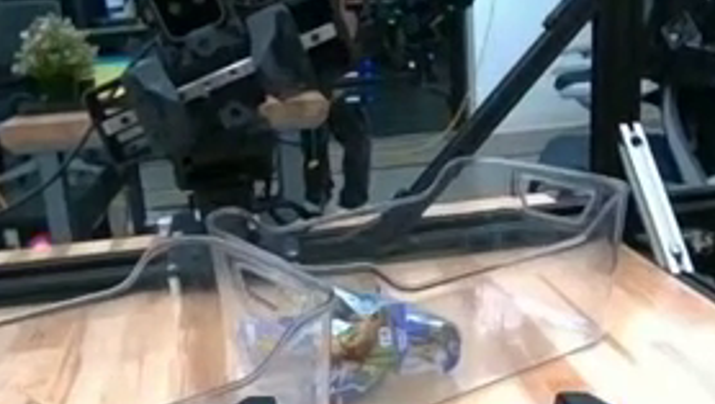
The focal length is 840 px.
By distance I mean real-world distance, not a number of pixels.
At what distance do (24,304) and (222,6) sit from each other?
0.339m

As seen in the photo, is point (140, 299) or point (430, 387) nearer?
point (430, 387)

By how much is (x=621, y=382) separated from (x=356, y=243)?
312 millimetres

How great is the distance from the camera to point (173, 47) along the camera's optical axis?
57.8 cm

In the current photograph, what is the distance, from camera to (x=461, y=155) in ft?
2.441

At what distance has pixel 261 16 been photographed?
1.880ft

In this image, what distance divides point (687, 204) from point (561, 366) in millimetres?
328

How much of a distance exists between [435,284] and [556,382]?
0.207 m

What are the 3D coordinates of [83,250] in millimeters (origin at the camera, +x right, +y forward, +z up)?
(-281, 849, -51)

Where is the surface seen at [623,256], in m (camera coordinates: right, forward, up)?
(0.235, 0.738, -0.049)

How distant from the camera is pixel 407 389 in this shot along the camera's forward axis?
519mm

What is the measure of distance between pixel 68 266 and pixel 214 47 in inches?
12.44

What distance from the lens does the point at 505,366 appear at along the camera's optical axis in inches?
21.15

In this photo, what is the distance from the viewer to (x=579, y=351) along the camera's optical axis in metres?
0.555

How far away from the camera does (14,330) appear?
0.668 m

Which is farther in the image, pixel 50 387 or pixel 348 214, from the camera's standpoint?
pixel 348 214

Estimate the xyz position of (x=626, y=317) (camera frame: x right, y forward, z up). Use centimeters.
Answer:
(19.7, 60.9, -8.6)

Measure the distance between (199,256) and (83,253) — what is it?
16.9 cm

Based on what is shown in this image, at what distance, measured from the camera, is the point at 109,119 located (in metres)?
0.581

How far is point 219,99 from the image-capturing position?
1.915 feet
